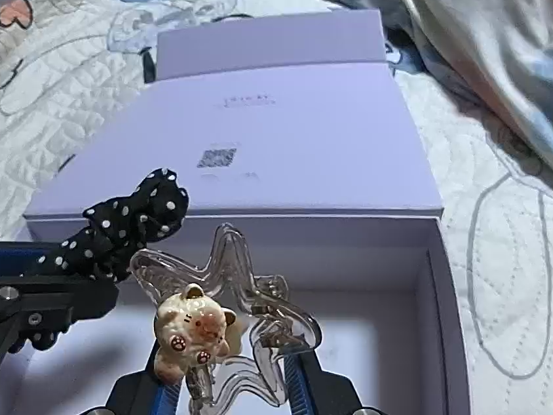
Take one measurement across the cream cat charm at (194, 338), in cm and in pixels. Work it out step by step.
Actual size ≈ 1.9 cm
Opposite edges: (173, 295), (208, 366)
Size in pixels = √((208 - 173)² + (366 - 295)²) = 79 px
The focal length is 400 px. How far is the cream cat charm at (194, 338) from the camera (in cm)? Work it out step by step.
Depth = focal length · actual size / size in pixels = 400 · 1.9 / 79 = 9.6 cm
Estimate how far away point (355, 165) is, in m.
0.19
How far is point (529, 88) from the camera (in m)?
0.24
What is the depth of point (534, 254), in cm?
19.2
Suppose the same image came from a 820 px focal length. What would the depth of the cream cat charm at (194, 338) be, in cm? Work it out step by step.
Depth = focal length · actual size / size in pixels = 820 · 1.9 / 79 = 19.7 cm
